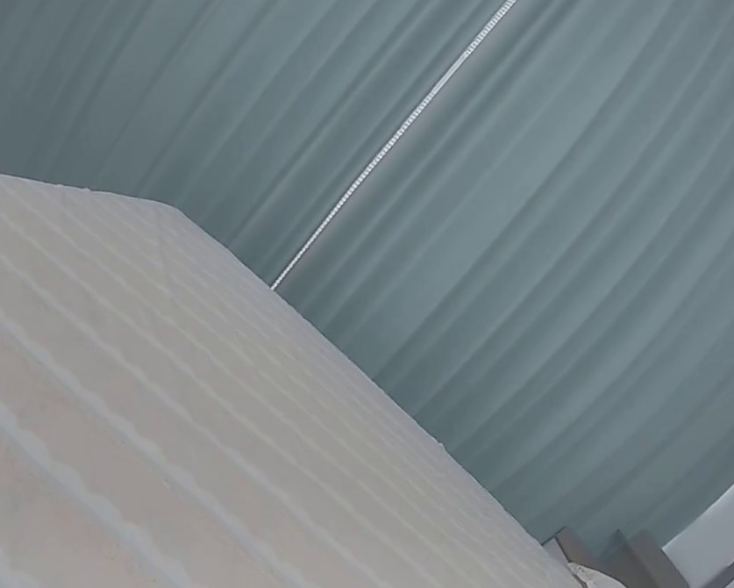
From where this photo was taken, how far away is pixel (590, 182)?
1.38 metres
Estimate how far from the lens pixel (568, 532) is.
1.51 metres
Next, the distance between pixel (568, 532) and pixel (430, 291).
1.01 metres
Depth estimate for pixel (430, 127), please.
1.36 metres
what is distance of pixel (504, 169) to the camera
1.37 metres
